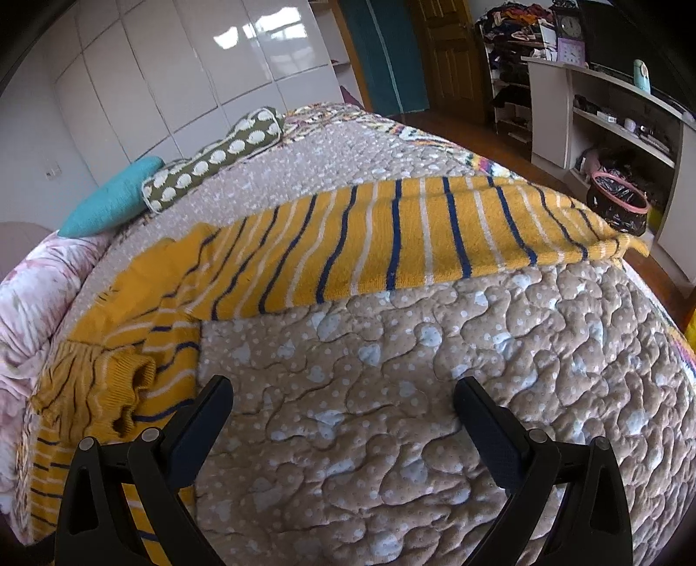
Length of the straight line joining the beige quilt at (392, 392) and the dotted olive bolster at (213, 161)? 0.658 meters
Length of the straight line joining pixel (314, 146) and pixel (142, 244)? 0.394 meters
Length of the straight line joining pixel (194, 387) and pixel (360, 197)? 0.198 meters
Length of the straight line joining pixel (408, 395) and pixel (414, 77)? 3.324 meters
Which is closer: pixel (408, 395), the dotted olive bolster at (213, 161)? Pixel (408, 395)
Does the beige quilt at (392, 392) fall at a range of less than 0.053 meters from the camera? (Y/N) N
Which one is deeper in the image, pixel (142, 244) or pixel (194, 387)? Pixel (142, 244)
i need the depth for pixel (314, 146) 0.426 meters
